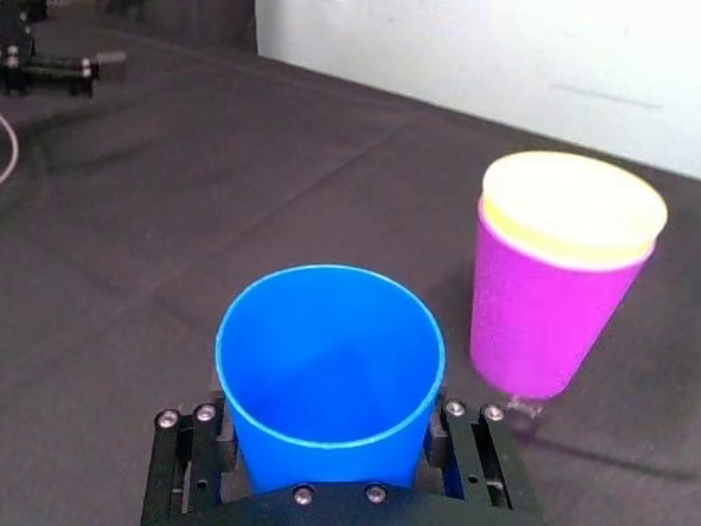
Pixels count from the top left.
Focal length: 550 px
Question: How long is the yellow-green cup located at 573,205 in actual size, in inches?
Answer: 4.1 in

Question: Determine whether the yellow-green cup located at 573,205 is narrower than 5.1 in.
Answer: Yes

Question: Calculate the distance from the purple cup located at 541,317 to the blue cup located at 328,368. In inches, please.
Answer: 3.4 in

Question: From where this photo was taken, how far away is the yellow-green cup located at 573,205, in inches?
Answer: 7.9 in

